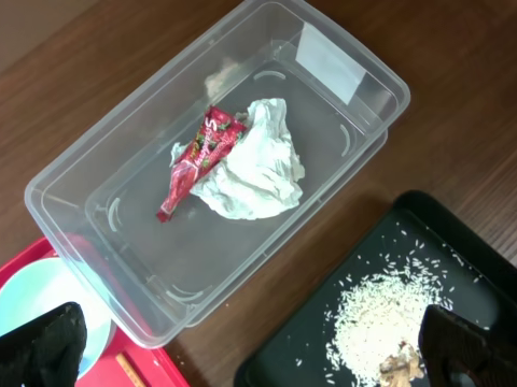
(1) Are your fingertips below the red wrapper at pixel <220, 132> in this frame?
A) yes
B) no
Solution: A)
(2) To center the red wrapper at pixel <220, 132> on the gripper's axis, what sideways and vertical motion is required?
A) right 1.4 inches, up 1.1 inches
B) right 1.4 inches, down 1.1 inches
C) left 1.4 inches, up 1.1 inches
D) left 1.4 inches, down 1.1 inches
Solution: D)
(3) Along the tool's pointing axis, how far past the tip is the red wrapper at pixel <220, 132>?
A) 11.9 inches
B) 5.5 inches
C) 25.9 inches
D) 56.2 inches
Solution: A)
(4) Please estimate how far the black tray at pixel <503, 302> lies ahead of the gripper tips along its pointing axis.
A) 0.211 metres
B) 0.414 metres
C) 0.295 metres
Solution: A)
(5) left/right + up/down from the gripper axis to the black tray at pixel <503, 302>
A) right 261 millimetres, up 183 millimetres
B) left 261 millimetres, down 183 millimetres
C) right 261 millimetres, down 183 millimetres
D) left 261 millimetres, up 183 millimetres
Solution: C)
